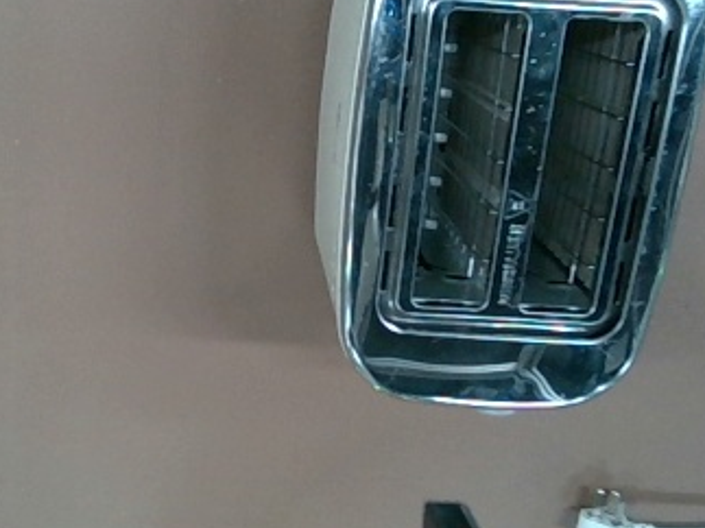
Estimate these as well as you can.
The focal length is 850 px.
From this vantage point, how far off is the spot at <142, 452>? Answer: 626 millimeters
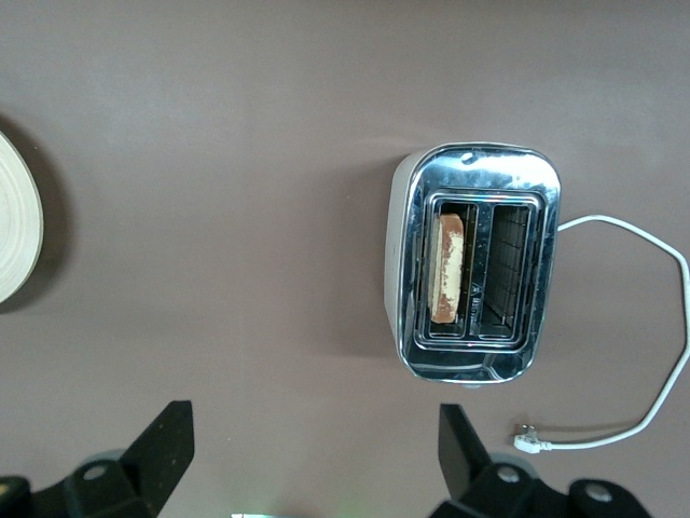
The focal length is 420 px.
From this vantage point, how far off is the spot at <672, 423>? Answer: 653 millimeters
